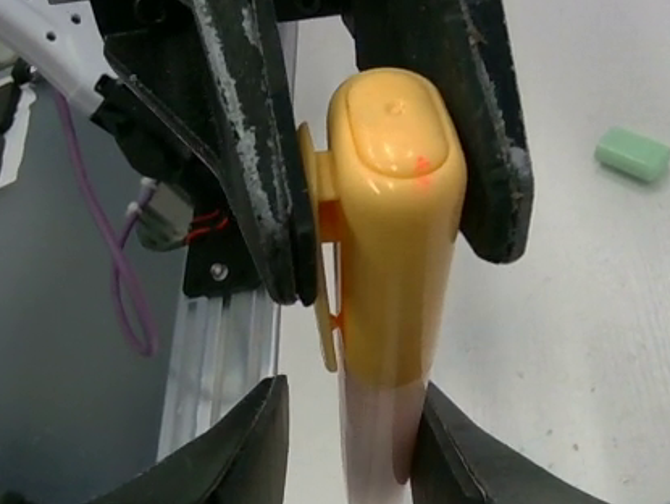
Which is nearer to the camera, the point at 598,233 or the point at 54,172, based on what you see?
the point at 598,233

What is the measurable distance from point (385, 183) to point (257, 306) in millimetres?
410

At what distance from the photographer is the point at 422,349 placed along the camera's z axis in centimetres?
8.6

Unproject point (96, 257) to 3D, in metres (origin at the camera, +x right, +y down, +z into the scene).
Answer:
(-0.213, 0.006, 0.570)

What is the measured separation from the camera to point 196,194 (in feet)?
1.647

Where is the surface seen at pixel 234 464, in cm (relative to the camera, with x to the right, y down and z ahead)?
(-1.4, 3.0, 8.8)

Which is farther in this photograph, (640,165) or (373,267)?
(640,165)

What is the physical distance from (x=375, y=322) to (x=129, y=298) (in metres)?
0.479

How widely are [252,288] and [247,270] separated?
0.014m

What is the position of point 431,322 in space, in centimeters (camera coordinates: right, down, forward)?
(1.3, 0.9, 8.2)

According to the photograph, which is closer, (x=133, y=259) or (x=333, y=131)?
(x=333, y=131)

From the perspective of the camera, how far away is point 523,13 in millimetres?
493

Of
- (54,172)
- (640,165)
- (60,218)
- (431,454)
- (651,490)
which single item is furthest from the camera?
(54,172)

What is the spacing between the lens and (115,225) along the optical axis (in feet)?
1.895

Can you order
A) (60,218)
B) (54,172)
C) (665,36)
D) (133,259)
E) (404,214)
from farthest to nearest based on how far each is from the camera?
(54,172) > (60,218) > (133,259) > (665,36) > (404,214)

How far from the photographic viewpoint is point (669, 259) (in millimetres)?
357

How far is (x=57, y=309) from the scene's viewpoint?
1.835 feet

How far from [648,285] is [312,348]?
214 millimetres

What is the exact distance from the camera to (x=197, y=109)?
0.107 m

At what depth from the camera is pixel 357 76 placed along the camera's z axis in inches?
2.90

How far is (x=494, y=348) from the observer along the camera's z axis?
377mm

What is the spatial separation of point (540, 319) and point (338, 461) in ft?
0.492

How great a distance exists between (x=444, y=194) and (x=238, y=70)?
0.025m
